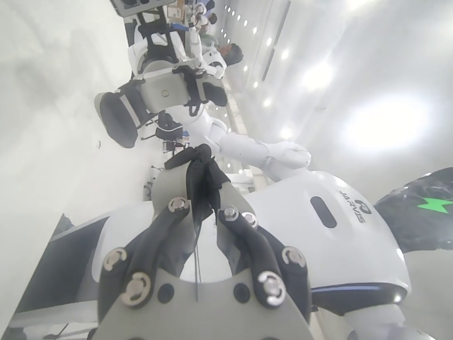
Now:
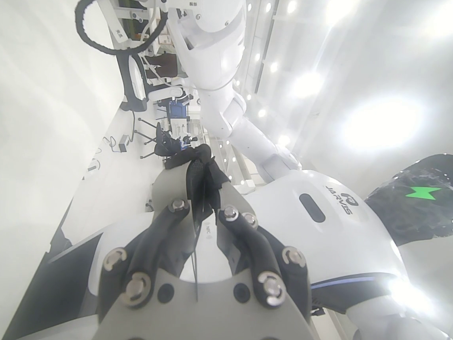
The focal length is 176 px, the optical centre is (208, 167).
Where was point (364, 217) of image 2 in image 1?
[376, 226]
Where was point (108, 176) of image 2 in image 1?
[108, 156]
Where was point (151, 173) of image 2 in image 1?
[151, 155]
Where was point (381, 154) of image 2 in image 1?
[382, 155]
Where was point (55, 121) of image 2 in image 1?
[60, 101]
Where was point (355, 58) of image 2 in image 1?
[371, 52]
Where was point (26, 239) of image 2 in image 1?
[29, 229]
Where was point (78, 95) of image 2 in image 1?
[84, 72]
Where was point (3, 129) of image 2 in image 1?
[3, 108]
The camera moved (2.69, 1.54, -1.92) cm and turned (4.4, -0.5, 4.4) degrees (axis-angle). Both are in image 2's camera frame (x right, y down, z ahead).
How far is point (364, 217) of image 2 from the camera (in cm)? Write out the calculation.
Match in image 1: (376, 226)
Lens distortion: small
With the camera's turn undone = (376, 226) rotated by (-4.4, 0.5, -4.4) degrees = (388, 228)
Parallax in x = 388 - 364 = 24 px
Pixels from centre = 388 - 208 = 180 px
Depth = (focal length * move right - pixels from centre * move ahead) / parallax = (176 * 2.69 - 180 * (-1.92)) / 24 = (473.44 - (-345.6)) / 24 = 819.04 / 24 = 34.1 cm
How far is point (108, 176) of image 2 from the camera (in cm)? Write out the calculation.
Match in image 1: (108, 156)
Lens distortion: small
With the camera's turn undone = (108, 156) rotated by (-4.4, 0.5, -4.4) degrees = (110, 177)
Parallax in x = 110 - 108 = 2 px, too small to triangulate
Depth ≈ 202.9 cm
